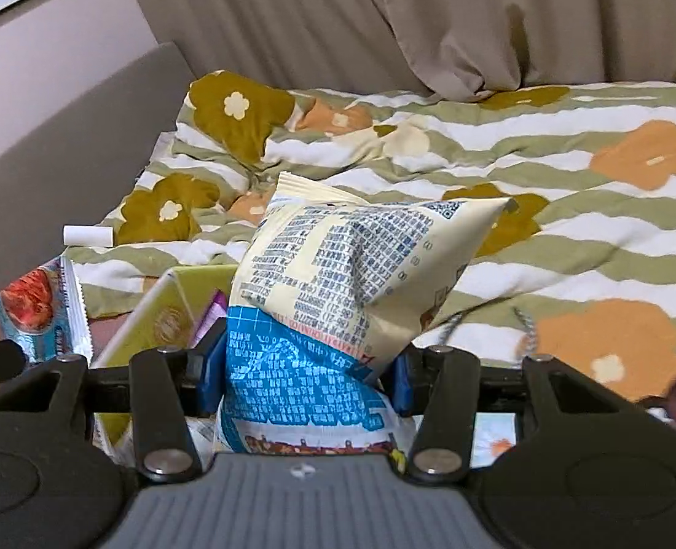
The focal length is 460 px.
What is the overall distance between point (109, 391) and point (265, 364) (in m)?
0.039

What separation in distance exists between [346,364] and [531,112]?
3.419ft

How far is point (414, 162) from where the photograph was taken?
1008 mm

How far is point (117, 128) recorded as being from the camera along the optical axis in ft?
4.205

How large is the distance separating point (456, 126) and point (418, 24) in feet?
1.078

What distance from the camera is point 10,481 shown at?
0.147 ft

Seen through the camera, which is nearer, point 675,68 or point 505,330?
point 505,330

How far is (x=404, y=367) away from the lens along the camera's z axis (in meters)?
0.107

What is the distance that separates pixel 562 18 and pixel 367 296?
125.6cm

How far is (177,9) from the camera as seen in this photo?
1.381m

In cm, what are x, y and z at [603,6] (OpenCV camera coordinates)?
(75.9, -70.5, 95.1)

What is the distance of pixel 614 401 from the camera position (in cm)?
7.3

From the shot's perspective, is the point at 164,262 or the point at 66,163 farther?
the point at 66,163

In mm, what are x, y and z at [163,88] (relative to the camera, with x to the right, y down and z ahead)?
(-613, -650, 1442)

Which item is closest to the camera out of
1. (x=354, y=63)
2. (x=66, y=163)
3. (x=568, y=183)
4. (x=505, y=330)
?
(x=505, y=330)

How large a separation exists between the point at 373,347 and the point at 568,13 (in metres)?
1.264

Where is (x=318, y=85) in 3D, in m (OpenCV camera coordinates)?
(-0.061, -0.654, 1.501)

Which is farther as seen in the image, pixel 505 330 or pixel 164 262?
pixel 164 262

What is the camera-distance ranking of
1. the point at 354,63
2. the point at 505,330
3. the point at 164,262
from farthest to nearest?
the point at 354,63 → the point at 164,262 → the point at 505,330

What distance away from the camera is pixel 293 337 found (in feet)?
0.361

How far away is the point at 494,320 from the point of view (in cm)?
66.8

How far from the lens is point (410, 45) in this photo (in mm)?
1123

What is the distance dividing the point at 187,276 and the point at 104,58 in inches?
51.53
